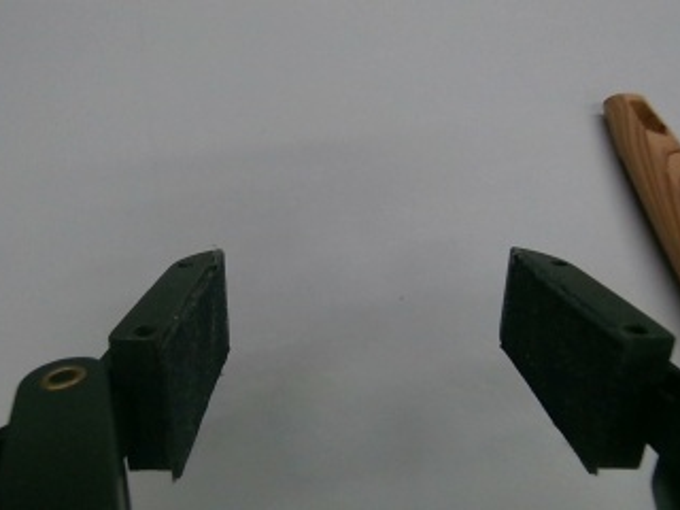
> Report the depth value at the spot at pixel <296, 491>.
4.5in
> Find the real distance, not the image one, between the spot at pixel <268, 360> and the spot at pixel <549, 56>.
7.5in
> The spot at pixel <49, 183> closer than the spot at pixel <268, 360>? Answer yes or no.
no
